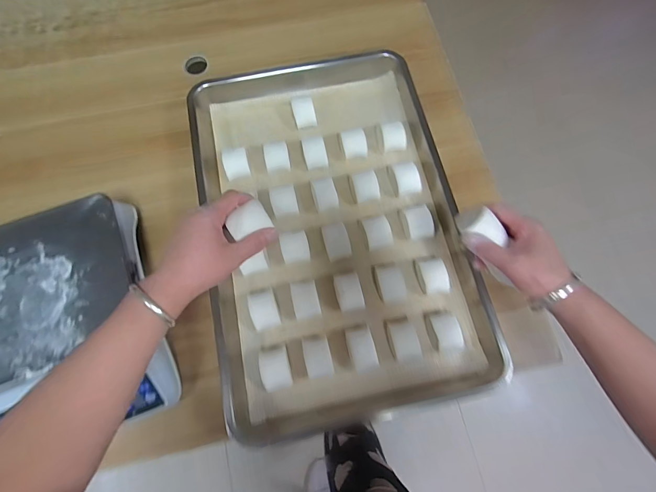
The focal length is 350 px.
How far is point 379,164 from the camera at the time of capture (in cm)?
61.8

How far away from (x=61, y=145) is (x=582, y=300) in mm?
861

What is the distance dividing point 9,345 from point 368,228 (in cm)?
50.9

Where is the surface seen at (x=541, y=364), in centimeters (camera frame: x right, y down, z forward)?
(32.5, 18.0, 52.8)

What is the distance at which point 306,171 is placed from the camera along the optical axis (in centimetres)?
60.8

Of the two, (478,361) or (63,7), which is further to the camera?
(63,7)

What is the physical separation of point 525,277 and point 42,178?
0.80 m

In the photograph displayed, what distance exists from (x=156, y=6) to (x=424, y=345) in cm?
88.8

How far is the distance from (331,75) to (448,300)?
47.1 centimetres

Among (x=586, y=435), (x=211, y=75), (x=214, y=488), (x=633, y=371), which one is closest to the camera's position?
(x=633, y=371)

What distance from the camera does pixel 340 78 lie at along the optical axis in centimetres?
67.0

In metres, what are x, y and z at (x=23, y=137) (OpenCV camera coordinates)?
(-0.575, -0.205, 0.656)

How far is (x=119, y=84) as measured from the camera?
70.7 cm

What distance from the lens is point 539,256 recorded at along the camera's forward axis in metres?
0.35

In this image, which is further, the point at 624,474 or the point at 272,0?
the point at 272,0

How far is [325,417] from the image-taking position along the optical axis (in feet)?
1.66

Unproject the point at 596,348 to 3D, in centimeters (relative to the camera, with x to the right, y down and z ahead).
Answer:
(25.3, 9.7, 32.7)

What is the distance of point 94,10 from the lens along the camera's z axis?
30.02 inches

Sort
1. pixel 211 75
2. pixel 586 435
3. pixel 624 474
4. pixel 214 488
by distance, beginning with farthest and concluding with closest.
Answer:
pixel 214 488 → pixel 211 75 → pixel 586 435 → pixel 624 474

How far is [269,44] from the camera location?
0.74 metres

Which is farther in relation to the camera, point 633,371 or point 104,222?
point 104,222

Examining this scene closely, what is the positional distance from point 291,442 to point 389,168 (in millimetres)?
1008

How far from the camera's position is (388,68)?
647 mm
